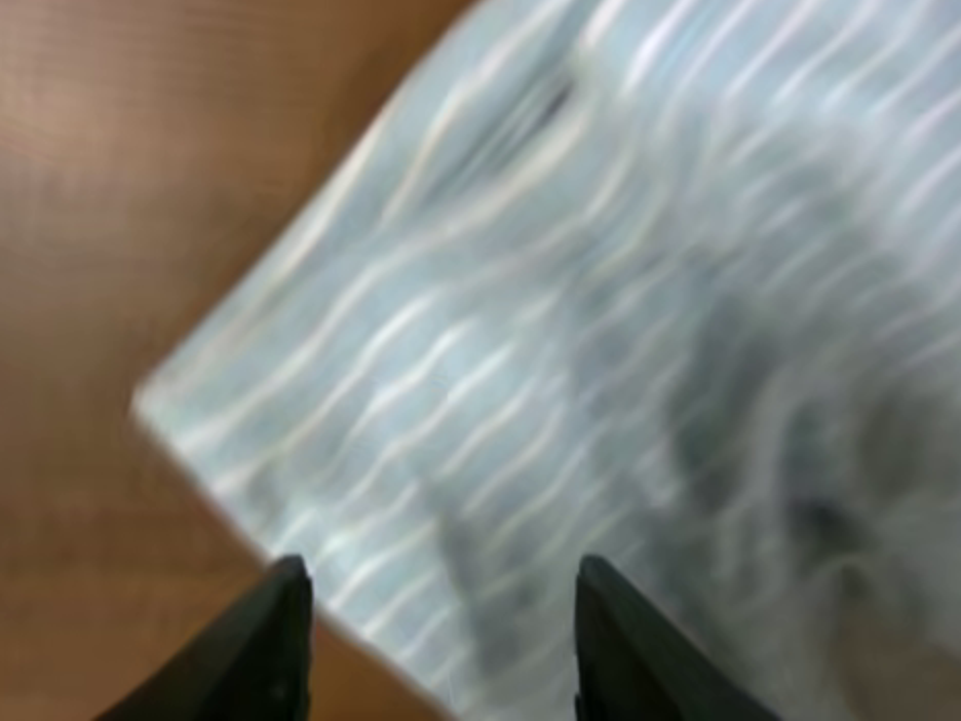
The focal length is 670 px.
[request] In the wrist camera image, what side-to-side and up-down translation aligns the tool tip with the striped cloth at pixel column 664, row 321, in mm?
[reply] right 47 / up 15
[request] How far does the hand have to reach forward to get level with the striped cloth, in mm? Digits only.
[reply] 62
